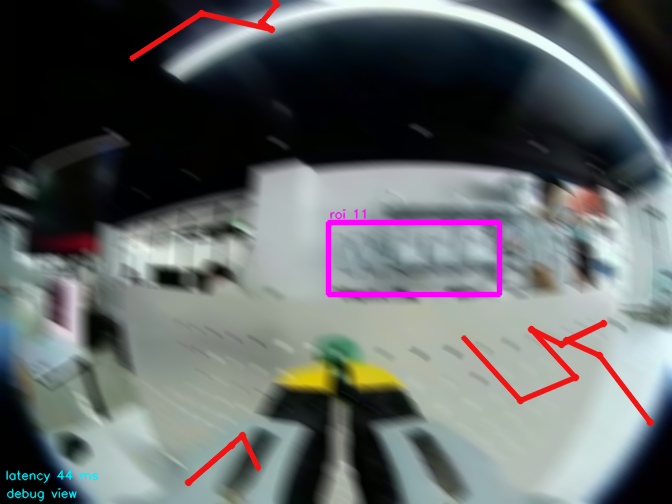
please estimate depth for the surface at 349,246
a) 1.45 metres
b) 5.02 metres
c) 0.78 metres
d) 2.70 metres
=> d
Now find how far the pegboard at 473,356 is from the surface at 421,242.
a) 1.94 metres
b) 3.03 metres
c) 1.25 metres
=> a
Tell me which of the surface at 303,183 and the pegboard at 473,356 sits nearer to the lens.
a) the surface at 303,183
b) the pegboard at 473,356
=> b
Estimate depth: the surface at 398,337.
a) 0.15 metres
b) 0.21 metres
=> a
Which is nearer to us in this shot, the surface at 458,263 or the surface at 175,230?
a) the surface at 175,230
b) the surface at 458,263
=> b
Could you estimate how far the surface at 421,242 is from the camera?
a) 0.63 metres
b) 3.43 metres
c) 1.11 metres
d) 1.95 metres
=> d
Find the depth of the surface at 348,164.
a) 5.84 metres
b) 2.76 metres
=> b
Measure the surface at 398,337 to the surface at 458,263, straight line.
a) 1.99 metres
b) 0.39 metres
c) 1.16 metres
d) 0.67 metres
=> a
